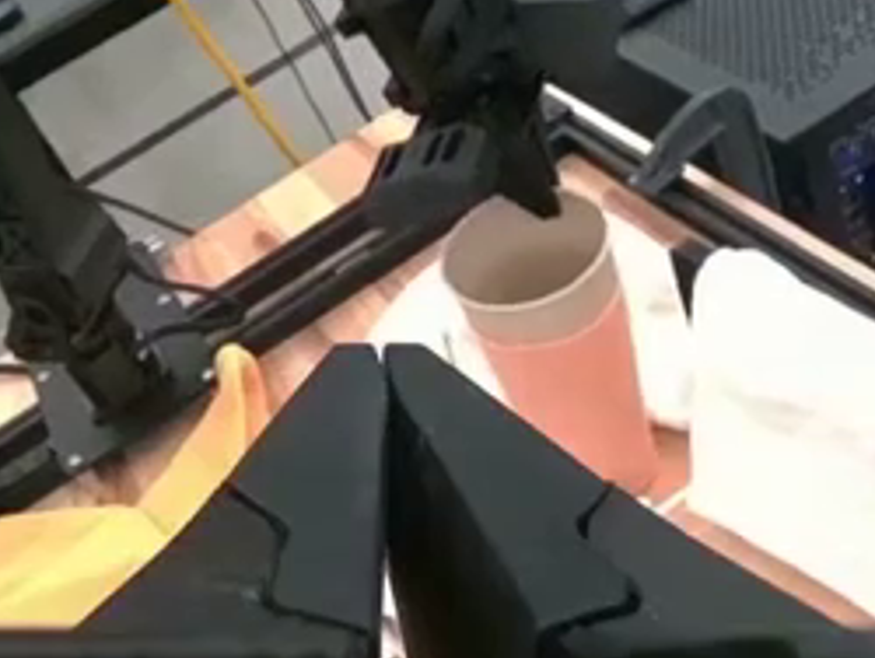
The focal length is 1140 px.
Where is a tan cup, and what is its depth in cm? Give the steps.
Location: (547, 257)
Opposite edges: (491, 365), (627, 333)
Span in the image = √((627 − 491)² + (365 − 333)²) = 140 px
Physical span ≈ 6.5 cm
Depth = focal length × physical span ÷ span in the image = 1140 × 6.5 ÷ 140 = 52.9 cm
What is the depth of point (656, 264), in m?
0.694
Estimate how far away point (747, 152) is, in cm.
77.9
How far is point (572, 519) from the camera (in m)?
0.071
